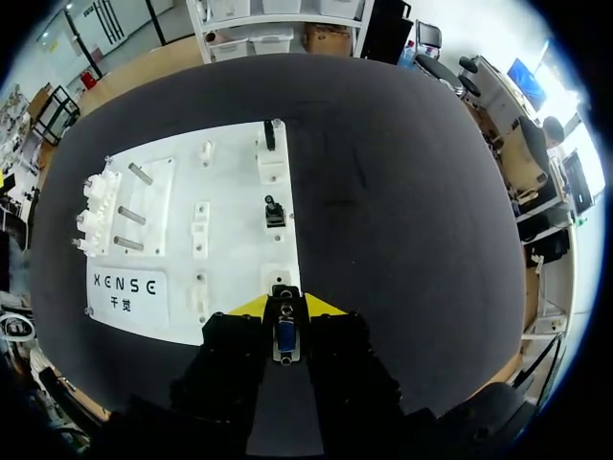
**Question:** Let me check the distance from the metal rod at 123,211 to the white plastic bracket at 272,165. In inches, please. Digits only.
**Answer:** 6.3

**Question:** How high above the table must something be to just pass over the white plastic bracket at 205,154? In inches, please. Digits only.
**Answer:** 0.8

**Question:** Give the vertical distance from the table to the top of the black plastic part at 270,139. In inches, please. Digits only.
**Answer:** 2.3

